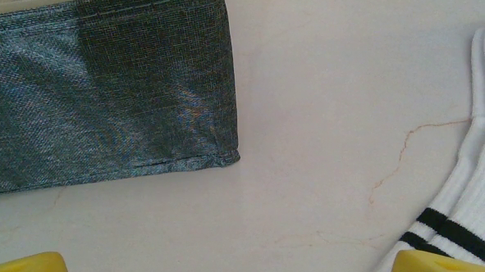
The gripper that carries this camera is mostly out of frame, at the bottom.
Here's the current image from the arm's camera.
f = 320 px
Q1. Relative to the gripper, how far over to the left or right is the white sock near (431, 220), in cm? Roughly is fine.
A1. Roughly 10 centimeters to the right for the white sock near (431, 220).

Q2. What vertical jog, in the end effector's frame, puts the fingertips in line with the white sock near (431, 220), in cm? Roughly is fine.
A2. For the arm to point straight at the white sock near (431, 220), its up/down shift in the tool frame is 3 centimeters down.

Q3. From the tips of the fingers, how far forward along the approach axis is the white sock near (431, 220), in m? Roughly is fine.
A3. About 0.06 meters, forward only.

